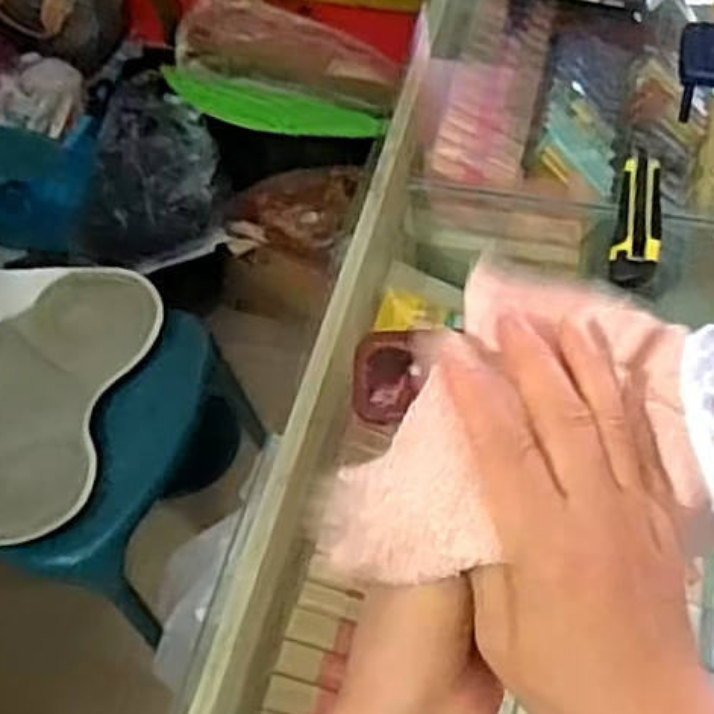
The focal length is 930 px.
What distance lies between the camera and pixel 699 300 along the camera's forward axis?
100.6 centimetres

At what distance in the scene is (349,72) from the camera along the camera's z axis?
64.25 inches

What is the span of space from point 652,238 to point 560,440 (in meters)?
0.467

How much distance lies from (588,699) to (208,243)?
58.16 inches

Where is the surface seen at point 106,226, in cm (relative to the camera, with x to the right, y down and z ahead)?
(-38.7, -20.2, 164.1)

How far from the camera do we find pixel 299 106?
159.4 cm

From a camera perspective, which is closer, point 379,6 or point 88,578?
point 88,578

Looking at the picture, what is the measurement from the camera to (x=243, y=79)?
63.13 inches

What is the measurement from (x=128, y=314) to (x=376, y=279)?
0.590 m

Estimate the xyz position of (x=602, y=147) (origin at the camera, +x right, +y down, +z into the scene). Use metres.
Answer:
(0.276, -0.231, 1.023)

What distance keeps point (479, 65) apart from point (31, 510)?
2.503 ft

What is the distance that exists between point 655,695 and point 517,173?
0.732 m

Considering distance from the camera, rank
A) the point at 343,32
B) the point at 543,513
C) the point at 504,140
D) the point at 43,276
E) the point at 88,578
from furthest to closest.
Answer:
the point at 343,32 > the point at 43,276 > the point at 88,578 > the point at 504,140 > the point at 543,513

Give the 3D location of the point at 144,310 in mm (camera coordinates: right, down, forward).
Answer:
(-275, -57, 1352)

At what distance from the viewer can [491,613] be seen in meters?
0.342

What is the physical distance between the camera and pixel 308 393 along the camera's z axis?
75.7 centimetres

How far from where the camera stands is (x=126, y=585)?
4.129ft

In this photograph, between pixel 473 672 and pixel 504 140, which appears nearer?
pixel 473 672

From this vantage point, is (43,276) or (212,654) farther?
(43,276)

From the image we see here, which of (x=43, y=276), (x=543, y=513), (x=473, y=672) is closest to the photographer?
(x=543, y=513)

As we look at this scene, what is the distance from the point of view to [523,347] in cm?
36.4

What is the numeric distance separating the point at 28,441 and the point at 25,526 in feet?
0.413

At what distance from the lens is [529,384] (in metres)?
0.358
